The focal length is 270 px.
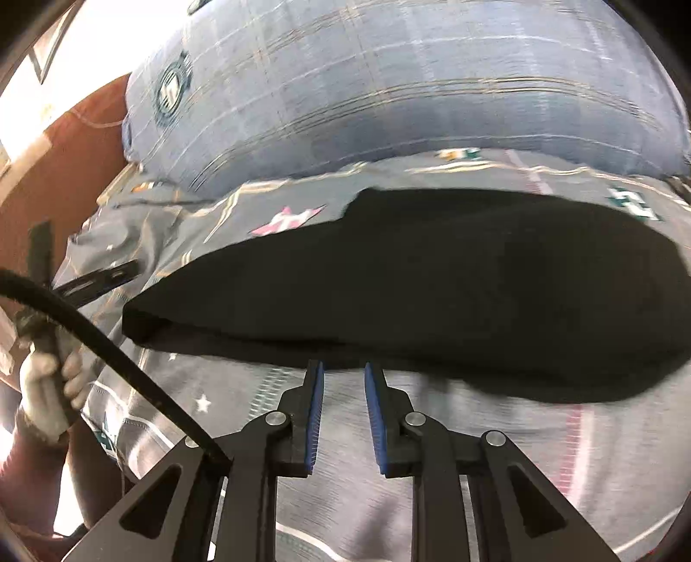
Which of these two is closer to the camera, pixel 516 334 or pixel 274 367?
pixel 516 334

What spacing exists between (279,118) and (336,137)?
0.339 ft

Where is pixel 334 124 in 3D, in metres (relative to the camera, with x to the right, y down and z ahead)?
(-0.011, -0.261, 0.343)

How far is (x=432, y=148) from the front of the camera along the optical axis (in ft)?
1.100

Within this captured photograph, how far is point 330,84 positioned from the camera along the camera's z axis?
299 millimetres

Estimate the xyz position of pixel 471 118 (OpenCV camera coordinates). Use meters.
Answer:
(0.181, -0.249, 0.276)

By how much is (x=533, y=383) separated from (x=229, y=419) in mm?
216

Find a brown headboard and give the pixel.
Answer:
(65, 173)

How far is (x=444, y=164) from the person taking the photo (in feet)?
0.987

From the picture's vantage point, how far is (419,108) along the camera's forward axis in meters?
0.291

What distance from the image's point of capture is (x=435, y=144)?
329 millimetres

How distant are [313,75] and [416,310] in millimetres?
378

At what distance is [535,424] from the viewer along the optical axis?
11.0cm

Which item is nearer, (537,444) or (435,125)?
(537,444)

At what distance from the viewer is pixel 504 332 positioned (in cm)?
12.9

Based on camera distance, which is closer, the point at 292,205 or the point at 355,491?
the point at 355,491

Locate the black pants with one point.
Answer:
(432, 281)

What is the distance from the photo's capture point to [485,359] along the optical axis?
0.430 feet

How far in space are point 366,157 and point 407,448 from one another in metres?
0.405

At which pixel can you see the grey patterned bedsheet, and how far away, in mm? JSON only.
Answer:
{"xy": [504, 414], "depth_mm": 122}
